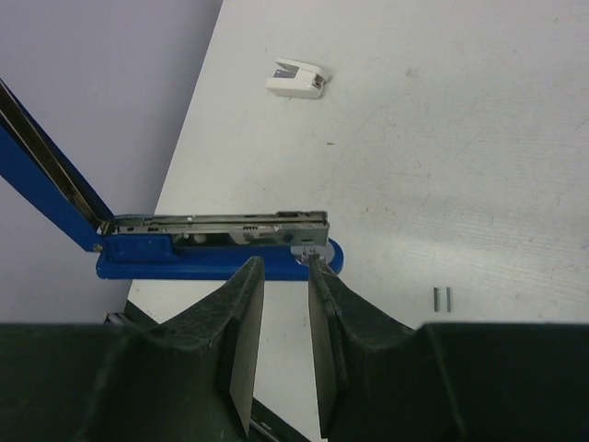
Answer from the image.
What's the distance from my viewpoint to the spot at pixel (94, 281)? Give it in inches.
About 28.5 inches
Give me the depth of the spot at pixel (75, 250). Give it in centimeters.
About 68.8 centimeters
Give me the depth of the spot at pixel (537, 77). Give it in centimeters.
About 33.8 centimeters
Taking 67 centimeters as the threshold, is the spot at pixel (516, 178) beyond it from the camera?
No
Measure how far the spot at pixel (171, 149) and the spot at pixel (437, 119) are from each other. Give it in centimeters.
About 58.9 centimeters
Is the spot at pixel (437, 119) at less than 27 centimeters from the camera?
No
